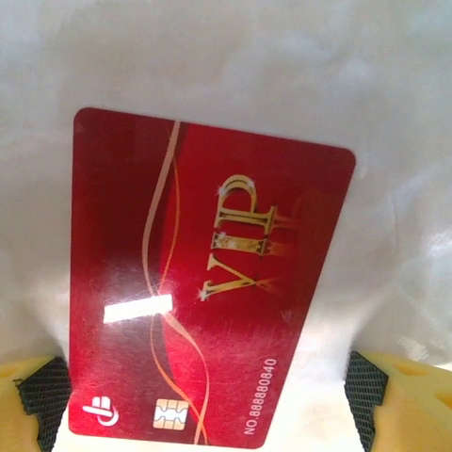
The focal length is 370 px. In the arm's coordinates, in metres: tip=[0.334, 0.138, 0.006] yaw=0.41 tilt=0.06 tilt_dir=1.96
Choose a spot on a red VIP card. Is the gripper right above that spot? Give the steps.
Red VIP card: pixel (204, 225)
Where the gripper would land: (206, 370)
Offset right in the image: about 0.000 m
Offset up in the image: about 0.039 m
Image right, in the arm's axes = (cos(yaw), sin(yaw)) = (cos(0.41), sin(0.41)) = (0.917, 0.399)
Image up, in the arm's axes = (-sin(yaw), cos(yaw)) = (-0.399, 0.917)
Move = offset right * image right + offset up * image up = 0.000 * (0.917, 0.399) + 0.039 * (-0.399, 0.917) = (-0.016, 0.036) m
Target = tip + move = (0.334, 0.138) + (-0.016, 0.036) = (0.318, 0.174) m
Length of the move = sqrt((-0.016)^2 + 0.036^2) = 0.039 m
Lined up (within 0.02 m)? 0.039 >= 0.02, so no
